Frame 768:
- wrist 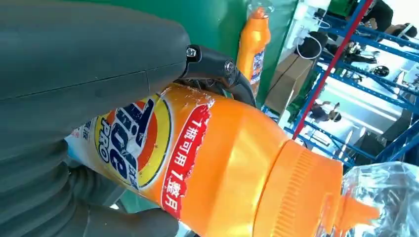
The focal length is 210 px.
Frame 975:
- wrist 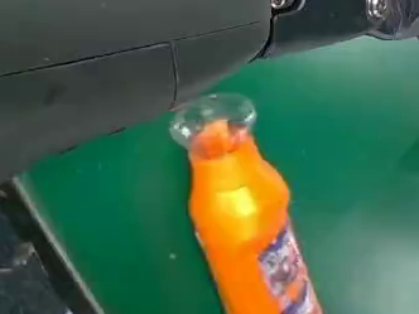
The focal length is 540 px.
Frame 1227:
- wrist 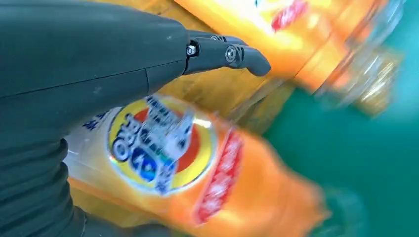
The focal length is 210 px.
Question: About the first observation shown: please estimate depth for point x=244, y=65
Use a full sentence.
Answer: Point x=244, y=65 has a depth from the camera of 543mm.

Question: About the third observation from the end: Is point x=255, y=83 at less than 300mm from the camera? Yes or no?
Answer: no

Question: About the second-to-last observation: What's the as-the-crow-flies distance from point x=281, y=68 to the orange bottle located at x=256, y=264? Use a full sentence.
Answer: The distance separating point x=281, y=68 and the orange bottle located at x=256, y=264 is roughly 191mm.

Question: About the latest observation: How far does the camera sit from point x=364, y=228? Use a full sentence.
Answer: Point x=364, y=228 has a depth from the camera of 193mm.

